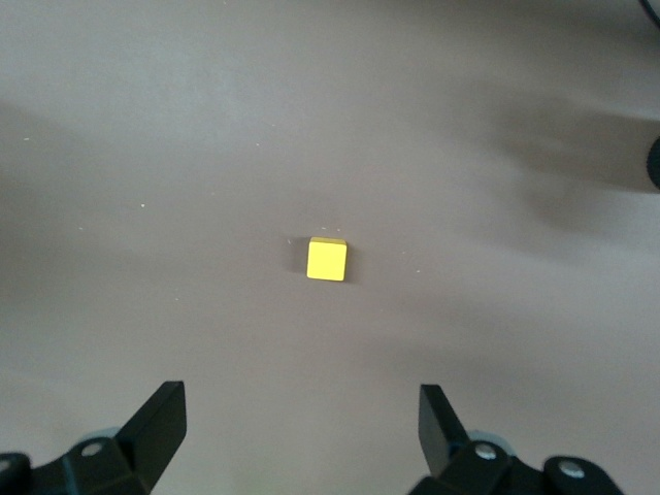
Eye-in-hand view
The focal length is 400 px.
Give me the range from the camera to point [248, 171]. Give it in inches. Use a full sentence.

Point [248, 171] is at a depth of 22.3 inches.

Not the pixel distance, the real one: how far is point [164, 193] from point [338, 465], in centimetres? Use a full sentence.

As the crow flies, point [164, 193] to point [338, 465] is 50.5 centimetres.

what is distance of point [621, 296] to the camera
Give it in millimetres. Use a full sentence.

Measured from the camera, point [621, 296] is 580 millimetres away.

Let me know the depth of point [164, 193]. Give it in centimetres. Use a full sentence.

The depth of point [164, 193] is 57.6 centimetres.

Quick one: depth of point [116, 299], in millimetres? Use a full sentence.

From the viewpoint of this photo, point [116, 299] is 606 millimetres away.

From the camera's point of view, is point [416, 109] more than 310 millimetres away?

Yes.

